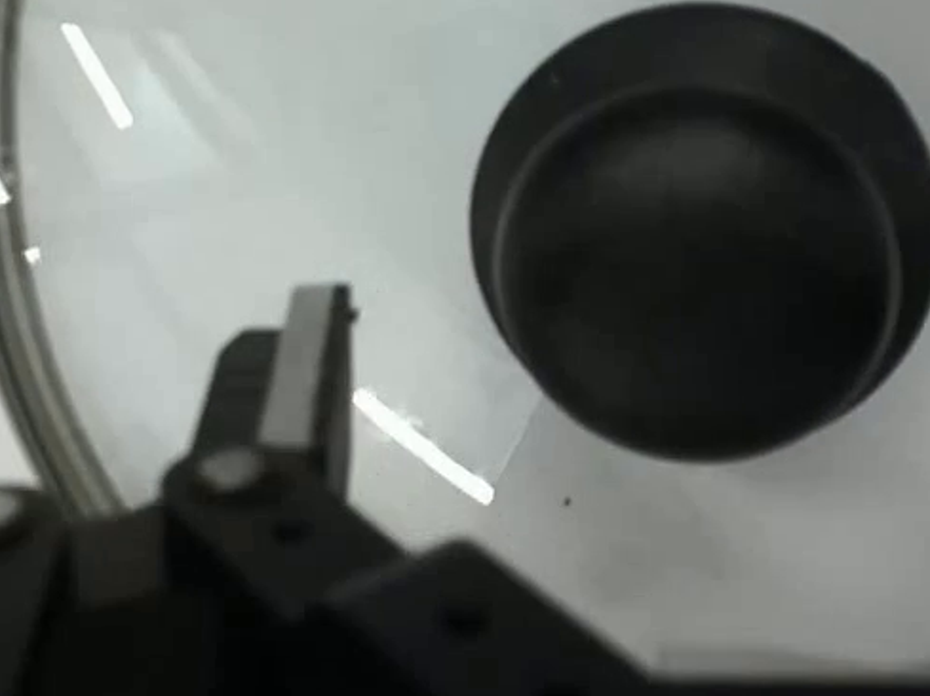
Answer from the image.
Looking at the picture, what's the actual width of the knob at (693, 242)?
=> roughly 5.7 centimetres
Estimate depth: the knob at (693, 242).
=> roughly 16.3 centimetres
